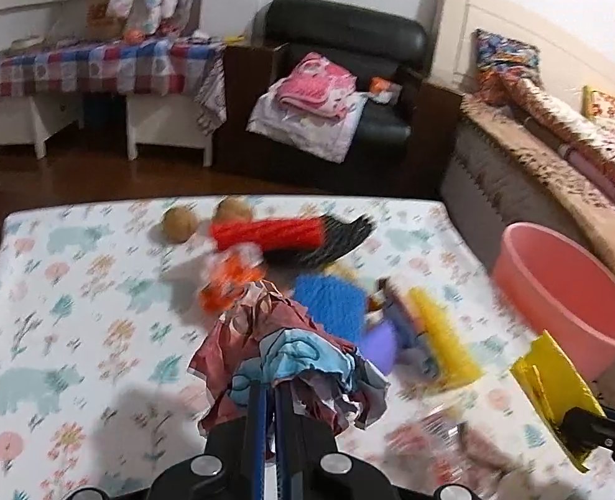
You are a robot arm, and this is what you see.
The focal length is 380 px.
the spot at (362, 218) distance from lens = 34 cm
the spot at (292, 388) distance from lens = 12 cm
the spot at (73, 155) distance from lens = 157 cm
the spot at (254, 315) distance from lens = 14 cm
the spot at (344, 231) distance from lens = 34 cm
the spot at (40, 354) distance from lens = 22 cm
